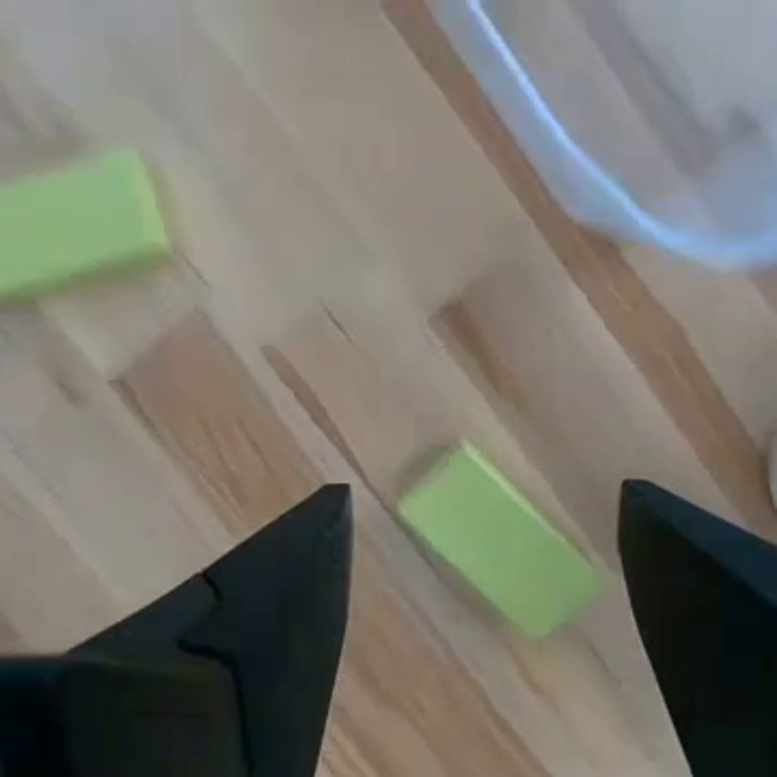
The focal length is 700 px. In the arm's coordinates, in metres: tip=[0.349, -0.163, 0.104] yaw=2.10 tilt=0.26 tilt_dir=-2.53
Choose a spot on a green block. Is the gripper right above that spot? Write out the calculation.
Green block: pixel (465, 508)
Spot straight below the gripper: (469, 412)
Gap right in the image ≈ -0.002 m
Gap up in the image ≈ -0.028 m
Image right, in the arm's axes = (cos(yaw), sin(yaw)) = (cos(2.10), sin(2.10)) = (-0.505, 0.863)
Image up, in the arm's axes = (-sin(yaw), cos(yaw)) = (-0.863, -0.505)
Move = gap right · image right + gap up · image up = -0.002 · (-0.505, 0.863) + (-0.028) · (-0.863, -0.505) = (0.025, 0.012) m
Target = tip + move = (0.349, -0.163) + (0.025, 0.012) = (0.374, -0.151) m
Distance to move = √(0.025² + 0.012²) = 0.028 m
Lined up (within 0.02 m)? 0.028 ≥ 0.02, so no
